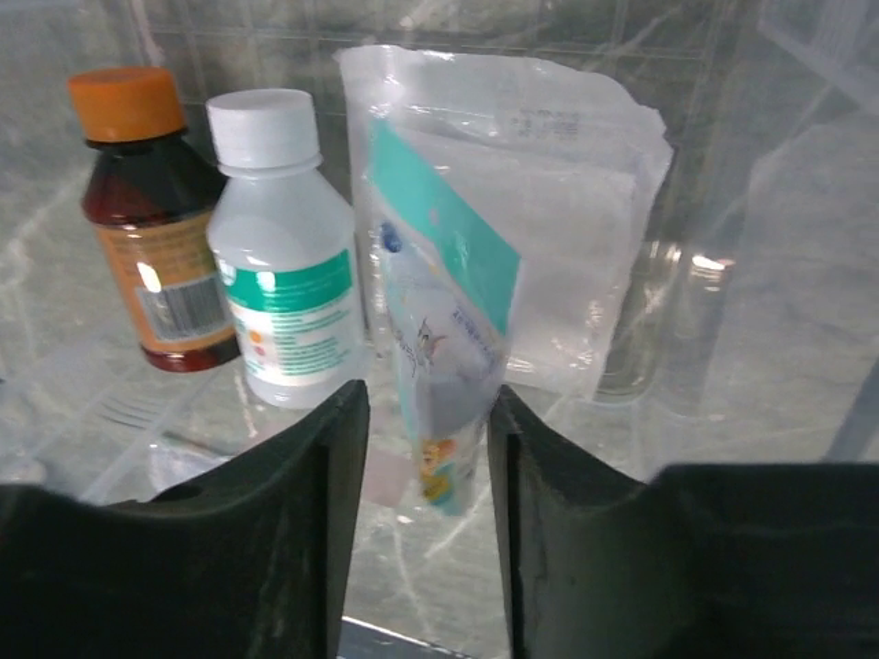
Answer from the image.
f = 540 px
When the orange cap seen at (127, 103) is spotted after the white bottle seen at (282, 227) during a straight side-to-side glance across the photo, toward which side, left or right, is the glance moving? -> Left.
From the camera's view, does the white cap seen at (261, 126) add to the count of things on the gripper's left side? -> Yes.
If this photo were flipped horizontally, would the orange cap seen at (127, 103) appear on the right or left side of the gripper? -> Right.
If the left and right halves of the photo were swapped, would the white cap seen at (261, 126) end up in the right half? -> Yes.
